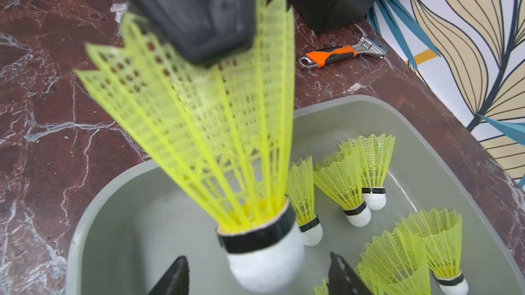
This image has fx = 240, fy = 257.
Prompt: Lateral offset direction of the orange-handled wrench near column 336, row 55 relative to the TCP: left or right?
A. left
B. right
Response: B. right

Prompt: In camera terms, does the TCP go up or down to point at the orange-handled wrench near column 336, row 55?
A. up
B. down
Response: A. up

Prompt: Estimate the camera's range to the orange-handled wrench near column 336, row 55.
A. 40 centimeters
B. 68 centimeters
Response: A. 40 centimeters

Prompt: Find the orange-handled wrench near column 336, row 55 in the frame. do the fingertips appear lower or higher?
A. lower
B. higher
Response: A. lower

